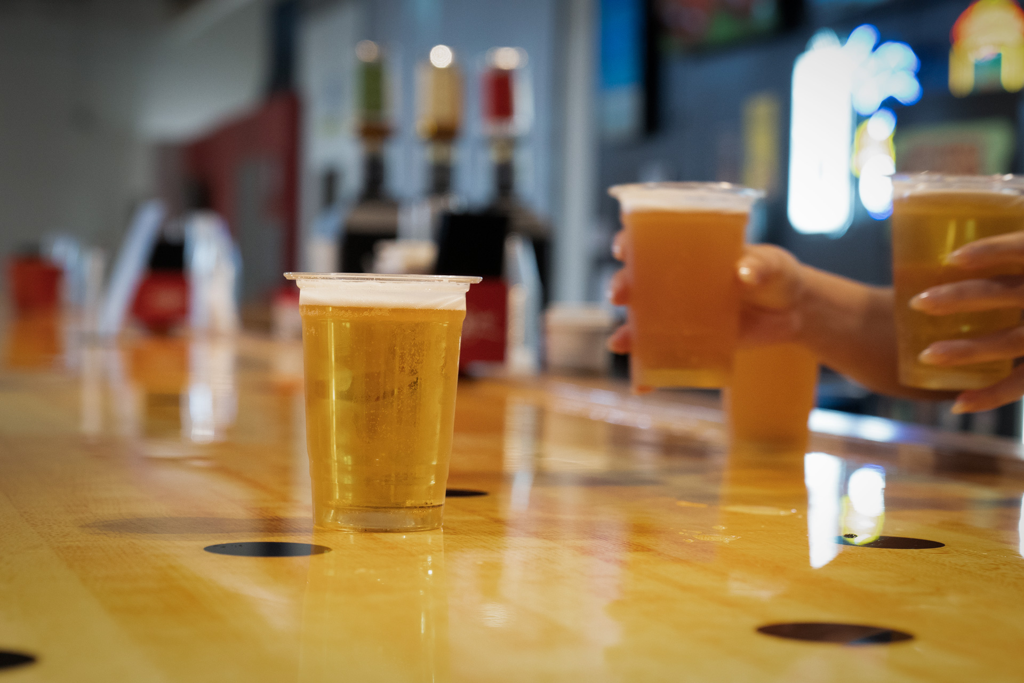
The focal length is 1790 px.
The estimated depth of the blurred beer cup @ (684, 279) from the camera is 104 cm.
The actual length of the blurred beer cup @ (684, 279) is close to 12 cm.
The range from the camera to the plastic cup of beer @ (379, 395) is 87 cm.
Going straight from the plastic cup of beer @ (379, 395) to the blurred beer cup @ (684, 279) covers 25 cm.
